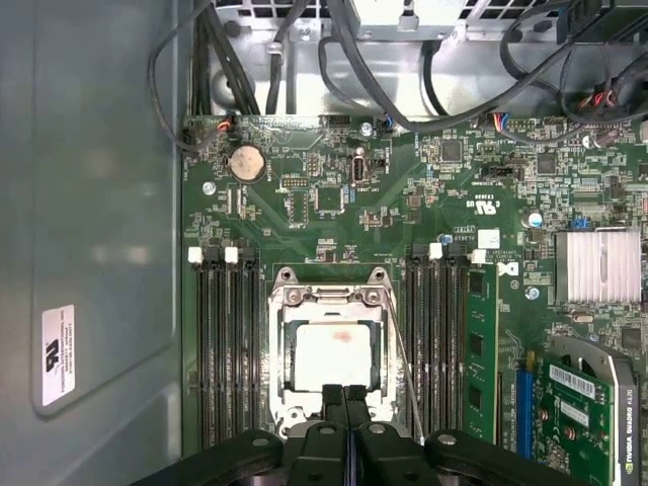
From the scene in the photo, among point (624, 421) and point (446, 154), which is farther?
point (446, 154)

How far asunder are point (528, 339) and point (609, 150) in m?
0.126

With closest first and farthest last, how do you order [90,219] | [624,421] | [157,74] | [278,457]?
1. [278,457]
2. [90,219]
3. [624,421]
4. [157,74]

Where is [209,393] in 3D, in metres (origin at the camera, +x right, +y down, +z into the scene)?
(-0.067, 0.087, 0.240)

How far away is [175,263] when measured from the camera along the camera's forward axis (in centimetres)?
23.4

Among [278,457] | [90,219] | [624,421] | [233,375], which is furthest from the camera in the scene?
[233,375]

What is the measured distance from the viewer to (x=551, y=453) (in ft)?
0.699

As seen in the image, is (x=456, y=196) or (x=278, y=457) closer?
(x=278, y=457)

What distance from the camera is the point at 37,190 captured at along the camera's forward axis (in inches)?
4.62

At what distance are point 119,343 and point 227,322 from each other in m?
0.075

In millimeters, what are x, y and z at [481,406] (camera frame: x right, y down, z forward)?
(87, 87, 218)

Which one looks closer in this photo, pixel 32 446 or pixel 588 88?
pixel 32 446

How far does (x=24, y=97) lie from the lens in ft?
0.362

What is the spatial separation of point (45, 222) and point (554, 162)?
0.259 m

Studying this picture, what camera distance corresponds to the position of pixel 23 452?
11.4 cm

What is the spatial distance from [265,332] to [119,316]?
3.51 inches

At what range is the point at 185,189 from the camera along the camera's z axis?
241 mm

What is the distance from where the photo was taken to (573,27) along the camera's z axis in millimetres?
188

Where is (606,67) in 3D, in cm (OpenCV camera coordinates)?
(16.5, -10.4, 22.9)

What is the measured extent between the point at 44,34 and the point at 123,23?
6.5 centimetres

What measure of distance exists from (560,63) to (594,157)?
61 millimetres

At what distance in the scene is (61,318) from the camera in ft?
0.433

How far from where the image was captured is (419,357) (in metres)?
0.239
